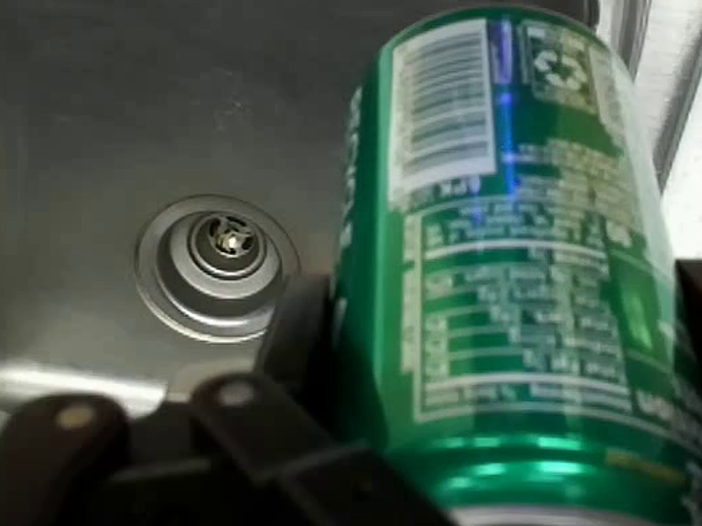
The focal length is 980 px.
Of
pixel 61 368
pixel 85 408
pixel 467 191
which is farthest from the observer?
pixel 61 368

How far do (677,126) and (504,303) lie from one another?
345mm

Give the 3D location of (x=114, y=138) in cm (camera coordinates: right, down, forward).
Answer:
(-14.7, -7.7, 60.5)

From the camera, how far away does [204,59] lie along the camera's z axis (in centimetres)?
57.6

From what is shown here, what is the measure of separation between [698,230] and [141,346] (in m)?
0.379

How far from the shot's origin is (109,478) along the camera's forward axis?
0.110m

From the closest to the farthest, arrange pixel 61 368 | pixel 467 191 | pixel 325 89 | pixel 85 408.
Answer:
pixel 85 408
pixel 467 191
pixel 325 89
pixel 61 368

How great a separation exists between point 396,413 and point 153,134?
19.74 inches

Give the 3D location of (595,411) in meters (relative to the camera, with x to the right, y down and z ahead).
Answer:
(0.030, 0.018, 0.122)

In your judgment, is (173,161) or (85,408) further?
(173,161)

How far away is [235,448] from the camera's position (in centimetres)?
11.1

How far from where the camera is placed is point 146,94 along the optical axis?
1.935 feet

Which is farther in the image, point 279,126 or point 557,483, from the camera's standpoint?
point 279,126

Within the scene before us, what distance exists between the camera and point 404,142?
0.531ft

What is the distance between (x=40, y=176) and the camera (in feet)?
2.036

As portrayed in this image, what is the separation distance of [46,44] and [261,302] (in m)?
0.216

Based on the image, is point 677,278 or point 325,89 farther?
point 325,89

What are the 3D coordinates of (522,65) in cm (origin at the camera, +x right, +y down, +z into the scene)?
(2.9, -3.3, 16.5)

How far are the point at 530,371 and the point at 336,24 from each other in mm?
455

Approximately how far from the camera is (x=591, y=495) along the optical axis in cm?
11.6

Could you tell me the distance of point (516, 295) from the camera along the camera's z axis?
0.133 meters

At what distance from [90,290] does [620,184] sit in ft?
1.817

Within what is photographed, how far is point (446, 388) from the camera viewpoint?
0.126 meters
